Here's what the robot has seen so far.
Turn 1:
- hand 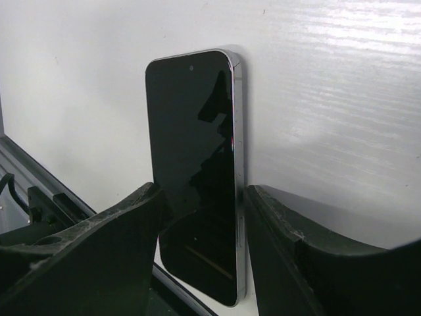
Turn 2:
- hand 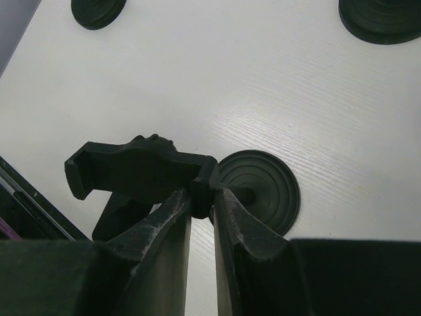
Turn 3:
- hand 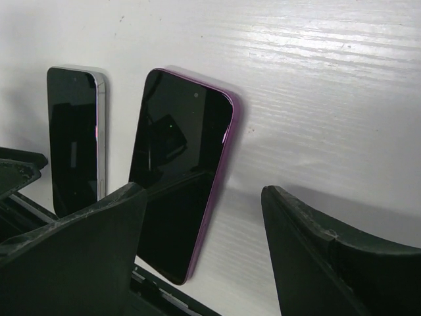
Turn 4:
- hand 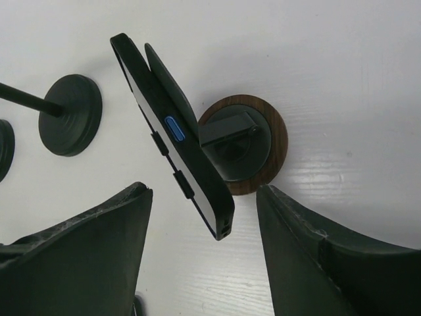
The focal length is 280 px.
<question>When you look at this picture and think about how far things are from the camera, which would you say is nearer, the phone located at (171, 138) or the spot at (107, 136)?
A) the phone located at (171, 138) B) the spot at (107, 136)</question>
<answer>A</answer>
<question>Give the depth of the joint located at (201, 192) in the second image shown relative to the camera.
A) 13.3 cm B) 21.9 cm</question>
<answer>A</answer>
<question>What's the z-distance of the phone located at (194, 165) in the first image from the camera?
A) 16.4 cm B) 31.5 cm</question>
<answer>A</answer>
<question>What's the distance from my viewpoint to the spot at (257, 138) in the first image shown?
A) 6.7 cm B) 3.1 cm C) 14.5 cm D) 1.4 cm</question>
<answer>C</answer>
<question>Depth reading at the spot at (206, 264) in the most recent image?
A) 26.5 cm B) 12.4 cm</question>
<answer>A</answer>
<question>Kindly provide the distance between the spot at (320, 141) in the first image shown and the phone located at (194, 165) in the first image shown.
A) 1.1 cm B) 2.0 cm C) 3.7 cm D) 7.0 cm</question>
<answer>D</answer>
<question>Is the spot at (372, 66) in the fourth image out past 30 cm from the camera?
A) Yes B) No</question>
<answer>B</answer>
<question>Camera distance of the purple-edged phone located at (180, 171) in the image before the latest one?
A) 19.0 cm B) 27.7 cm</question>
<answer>A</answer>
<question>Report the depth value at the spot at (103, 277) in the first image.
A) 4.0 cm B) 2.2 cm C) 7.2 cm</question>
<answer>C</answer>
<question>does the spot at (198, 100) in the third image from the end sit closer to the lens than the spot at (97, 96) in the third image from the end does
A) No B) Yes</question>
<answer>B</answer>
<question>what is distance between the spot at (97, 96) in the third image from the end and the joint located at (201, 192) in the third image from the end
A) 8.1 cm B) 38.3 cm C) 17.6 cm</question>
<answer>B</answer>
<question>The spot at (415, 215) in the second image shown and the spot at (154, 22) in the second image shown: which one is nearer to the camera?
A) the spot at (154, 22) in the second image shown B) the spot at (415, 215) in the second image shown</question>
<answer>B</answer>
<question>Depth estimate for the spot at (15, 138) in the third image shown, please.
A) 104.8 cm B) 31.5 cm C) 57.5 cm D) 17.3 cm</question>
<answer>B</answer>
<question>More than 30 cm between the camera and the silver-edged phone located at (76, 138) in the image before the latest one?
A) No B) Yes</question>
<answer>A</answer>
